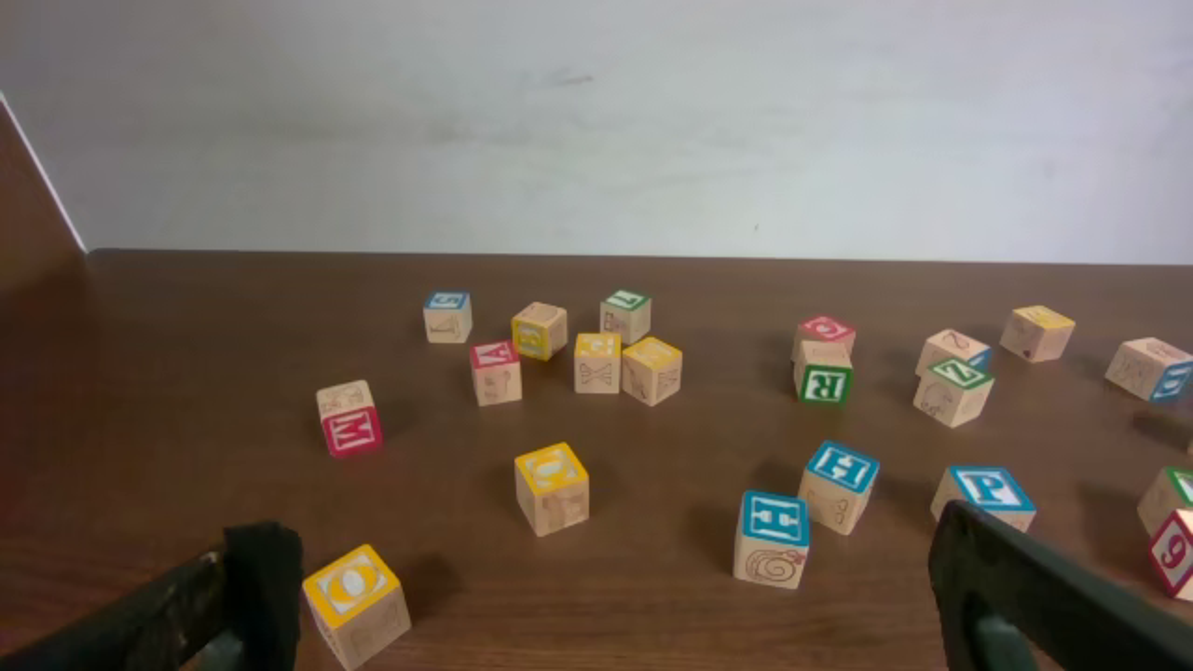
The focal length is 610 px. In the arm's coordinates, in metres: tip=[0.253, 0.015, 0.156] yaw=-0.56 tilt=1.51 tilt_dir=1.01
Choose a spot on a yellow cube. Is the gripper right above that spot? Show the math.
Yellow cube: at (541, 323)
Going straight down, the gripper lands: below the picture
Error right in the picture ≈ -0.039 m
Error up in the picture ≈ 0.322 m
Picture right, in the arm's axes = (cos(yaw), sin(yaw)) = (cos(-0.56), sin(-0.56)) = (0.847, -0.531)
Picture up, in the arm's axes = (-sin(yaw), cos(yaw)) = (0.531, 0.847)
Move = error right * picture right + error up * picture up = -0.039 * (0.847, -0.531) + 0.322 * (0.531, 0.847) = (0.138, 0.293) m
Goal = tip + move = (0.253, 0.015) + (0.138, 0.293) = (0.391, 0.308) m
Length of the move = sqrt(0.138^2 + 0.293^2) = 0.324 m
Lined up (within 0.02 m)? 0.324 >= 0.02, so no
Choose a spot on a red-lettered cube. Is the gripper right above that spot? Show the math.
Red-lettered cube: at (349, 420)
Going straight down, the gripper lands: below the picture
Error right in the picture ≈ -0.143 m
Error up in the picture ≈ 0.216 m
Picture right, in the arm's axes = (cos(yaw), sin(yaw)) = (cos(-0.56), sin(-0.56)) = (0.847, -0.531)
Picture up, in the arm's axes = (-sin(yaw), cos(yaw)) = (0.531, 0.847)
Move = error right * picture right + error up * picture up = -0.143 * (0.847, -0.531) + 0.216 * (0.531, 0.847) = (-0.006, 0.259) m
Goal = tip + move = (0.253, 0.015) + (-0.006, 0.259) = (0.247, 0.274) m
Length of the move = sqrt((-0.006)^2 + 0.259^2) = 0.259 m
Lined up (within 0.02 m)? 0.259 >= 0.02, so no
